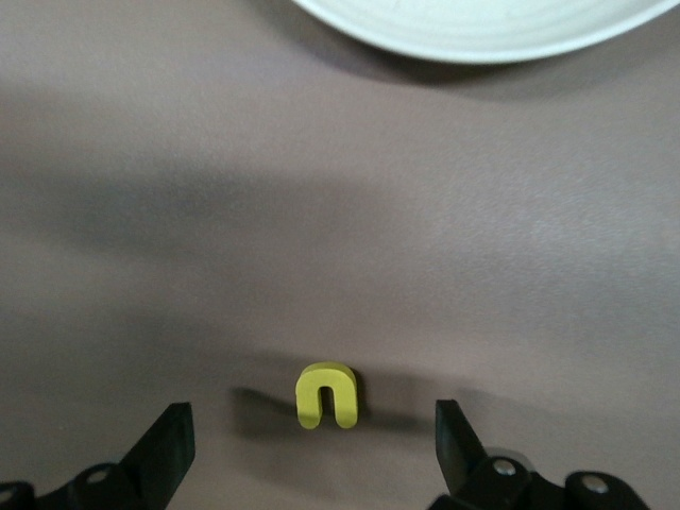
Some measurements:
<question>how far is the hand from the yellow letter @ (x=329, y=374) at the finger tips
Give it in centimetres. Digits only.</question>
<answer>1.9</answer>
